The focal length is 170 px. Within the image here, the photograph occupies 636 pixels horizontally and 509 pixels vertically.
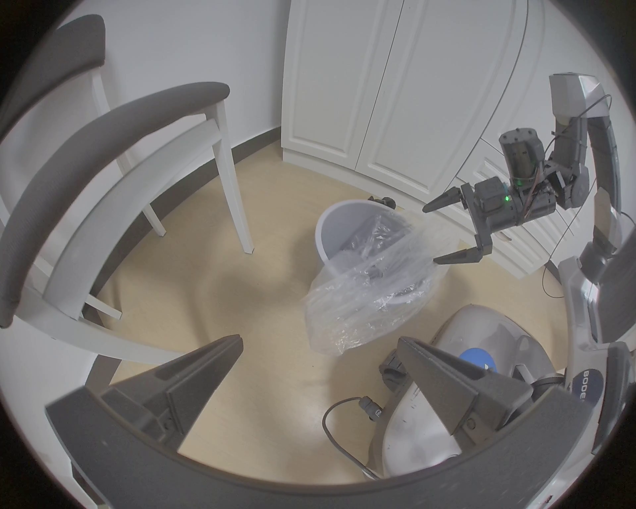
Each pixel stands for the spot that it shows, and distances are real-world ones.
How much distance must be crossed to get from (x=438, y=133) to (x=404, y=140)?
13.2 centimetres

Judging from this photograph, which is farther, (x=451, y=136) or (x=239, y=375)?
(x=451, y=136)

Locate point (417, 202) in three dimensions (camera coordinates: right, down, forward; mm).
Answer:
(459, -244, 707)

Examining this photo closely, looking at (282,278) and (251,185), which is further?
(251,185)

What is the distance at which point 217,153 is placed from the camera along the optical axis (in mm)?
259

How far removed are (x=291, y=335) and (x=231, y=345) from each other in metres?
0.358

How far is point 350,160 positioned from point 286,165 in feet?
1.149

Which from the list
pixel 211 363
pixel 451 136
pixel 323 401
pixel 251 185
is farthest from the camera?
pixel 251 185

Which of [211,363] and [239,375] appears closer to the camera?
[211,363]

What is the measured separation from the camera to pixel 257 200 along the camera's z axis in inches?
26.15

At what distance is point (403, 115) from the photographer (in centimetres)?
47.0

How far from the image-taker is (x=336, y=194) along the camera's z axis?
75.4 centimetres

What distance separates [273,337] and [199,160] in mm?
774

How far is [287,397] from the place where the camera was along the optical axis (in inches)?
12.60

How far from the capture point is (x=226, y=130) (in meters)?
0.238

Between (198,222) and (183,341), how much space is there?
42.0cm

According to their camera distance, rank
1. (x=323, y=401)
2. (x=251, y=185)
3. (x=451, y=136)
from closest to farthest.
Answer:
(x=323, y=401) < (x=451, y=136) < (x=251, y=185)

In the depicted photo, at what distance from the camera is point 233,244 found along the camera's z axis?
0.530m

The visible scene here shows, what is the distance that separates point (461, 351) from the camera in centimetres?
19.3

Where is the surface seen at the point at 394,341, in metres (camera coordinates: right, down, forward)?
(0.215, 0.242, 0.426)

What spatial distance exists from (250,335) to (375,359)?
324mm

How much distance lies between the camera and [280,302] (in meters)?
0.449

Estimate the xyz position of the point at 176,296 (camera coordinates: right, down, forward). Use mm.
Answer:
(-409, 119, 403)
